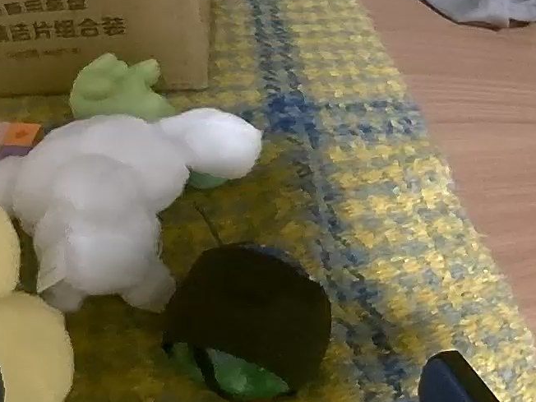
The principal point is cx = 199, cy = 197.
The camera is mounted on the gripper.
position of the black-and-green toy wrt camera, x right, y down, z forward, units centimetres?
[1.4, 3.7, 16.2]
